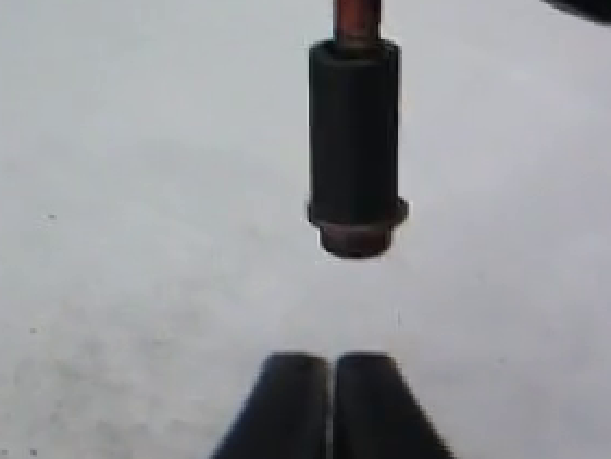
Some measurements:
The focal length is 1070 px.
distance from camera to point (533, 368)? approximately 44.4 cm
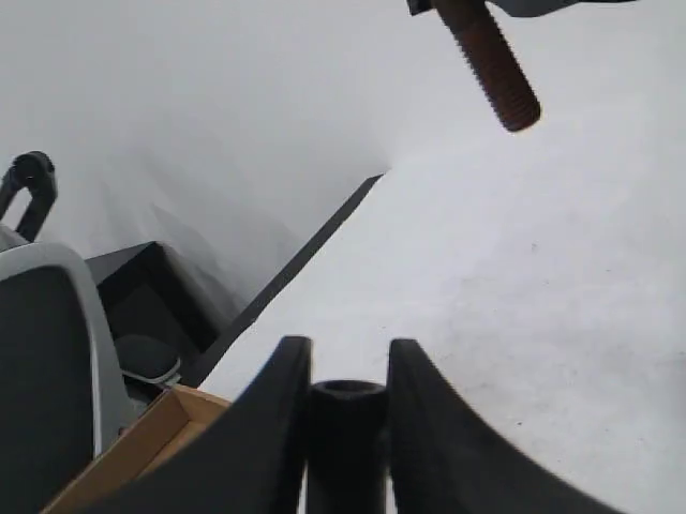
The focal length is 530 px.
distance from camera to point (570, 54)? approximately 66.3 cm
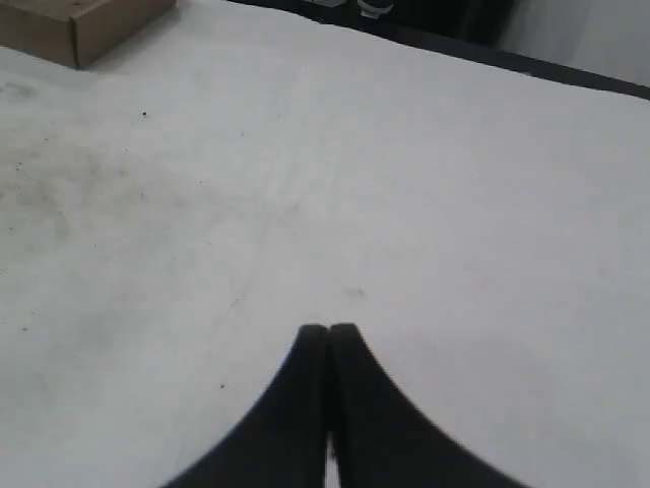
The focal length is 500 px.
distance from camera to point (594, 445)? approximately 24.7 cm
